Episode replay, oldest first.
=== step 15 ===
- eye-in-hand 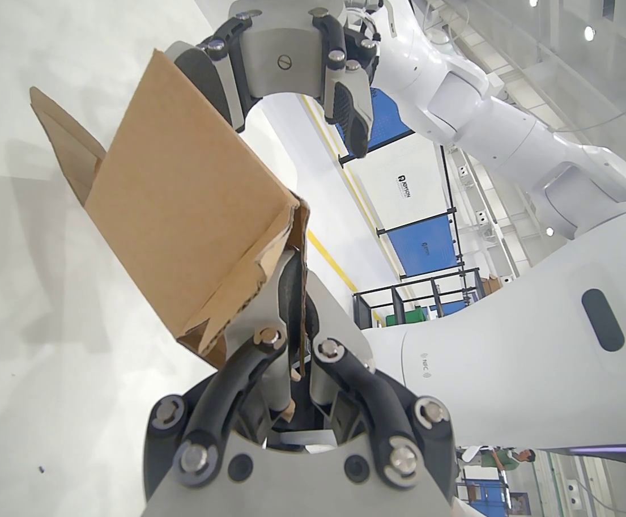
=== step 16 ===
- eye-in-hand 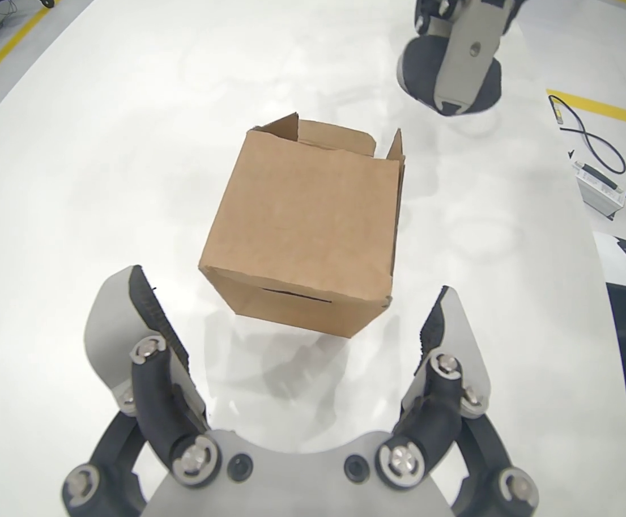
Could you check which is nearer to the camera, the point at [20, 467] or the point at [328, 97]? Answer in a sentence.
It's the point at [20, 467].
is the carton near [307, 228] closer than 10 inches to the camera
Yep.
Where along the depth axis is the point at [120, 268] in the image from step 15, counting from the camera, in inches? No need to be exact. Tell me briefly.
About 9 inches.
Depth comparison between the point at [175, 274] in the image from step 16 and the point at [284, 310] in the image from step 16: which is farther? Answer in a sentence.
It would be the point at [175, 274] in the image from step 16.
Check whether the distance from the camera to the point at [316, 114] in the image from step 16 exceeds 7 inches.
Yep.
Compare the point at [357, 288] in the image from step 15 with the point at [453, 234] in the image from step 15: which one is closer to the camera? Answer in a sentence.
I'd say the point at [357, 288] in the image from step 15.
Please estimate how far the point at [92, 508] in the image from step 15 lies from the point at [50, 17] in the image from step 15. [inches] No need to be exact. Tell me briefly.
Estimated: 16 inches.
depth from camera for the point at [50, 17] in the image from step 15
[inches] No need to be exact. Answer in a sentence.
It's about 9 inches away.
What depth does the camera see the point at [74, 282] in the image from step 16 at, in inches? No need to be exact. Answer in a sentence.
The camera is 7 inches from the point at [74, 282] in the image from step 16.
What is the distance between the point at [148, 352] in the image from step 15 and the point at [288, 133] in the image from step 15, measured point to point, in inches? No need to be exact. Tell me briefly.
Around 94 inches.
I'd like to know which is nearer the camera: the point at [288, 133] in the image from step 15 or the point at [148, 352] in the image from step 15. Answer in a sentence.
It's the point at [148, 352] in the image from step 15.
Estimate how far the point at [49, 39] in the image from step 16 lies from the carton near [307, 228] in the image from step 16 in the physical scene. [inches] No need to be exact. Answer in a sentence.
I'd say 89 inches.
